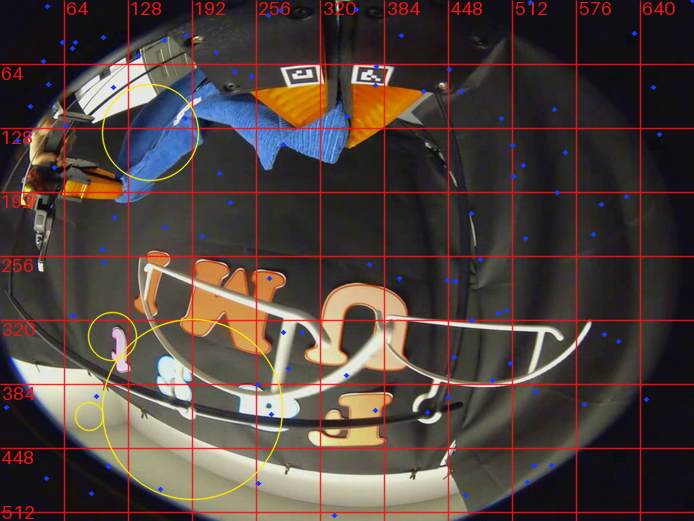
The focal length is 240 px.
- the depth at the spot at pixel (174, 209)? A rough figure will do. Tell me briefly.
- 0.73 m.
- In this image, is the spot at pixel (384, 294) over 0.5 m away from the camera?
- yep
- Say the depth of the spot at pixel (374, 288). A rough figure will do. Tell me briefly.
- About 0.72 m.
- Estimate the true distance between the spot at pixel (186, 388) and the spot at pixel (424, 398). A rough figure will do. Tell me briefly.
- Estimated: 0.83 m.
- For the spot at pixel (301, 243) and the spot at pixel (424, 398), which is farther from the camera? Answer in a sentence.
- The spot at pixel (301, 243) is the farther one.
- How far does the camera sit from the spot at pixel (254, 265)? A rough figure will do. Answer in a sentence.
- Its depth is about 0.71 m.
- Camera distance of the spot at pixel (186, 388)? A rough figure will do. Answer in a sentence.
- It's about 0.58 m away.
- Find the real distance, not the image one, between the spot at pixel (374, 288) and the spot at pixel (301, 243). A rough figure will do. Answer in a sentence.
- They're about 0.29 m apart.
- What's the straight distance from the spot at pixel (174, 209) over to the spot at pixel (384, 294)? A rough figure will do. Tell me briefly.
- Looks like 0.90 m.
